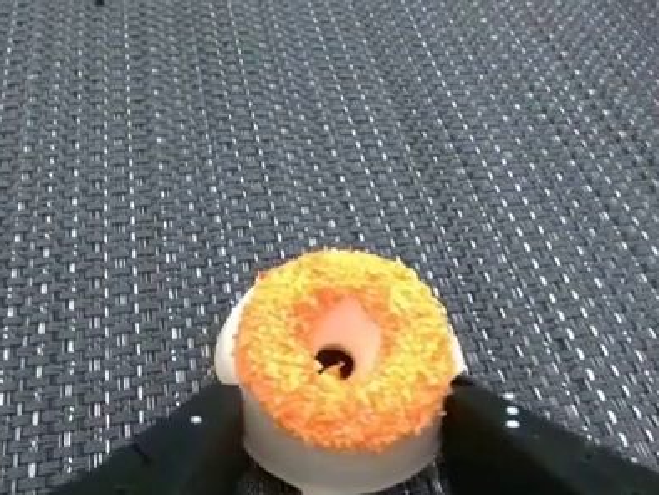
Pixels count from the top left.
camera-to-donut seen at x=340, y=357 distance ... 10.3 cm
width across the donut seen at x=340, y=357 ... 4.1 cm
